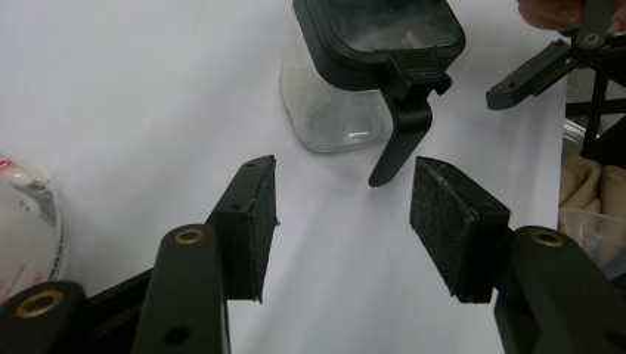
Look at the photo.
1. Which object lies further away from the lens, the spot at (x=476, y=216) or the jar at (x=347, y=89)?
the jar at (x=347, y=89)
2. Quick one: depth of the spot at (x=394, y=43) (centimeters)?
about 14 cm
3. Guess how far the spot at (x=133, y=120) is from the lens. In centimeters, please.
about 20 cm
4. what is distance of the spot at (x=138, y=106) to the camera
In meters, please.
about 0.20 m
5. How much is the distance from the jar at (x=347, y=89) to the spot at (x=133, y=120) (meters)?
about 0.14 m
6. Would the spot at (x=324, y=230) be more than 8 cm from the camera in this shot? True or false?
true
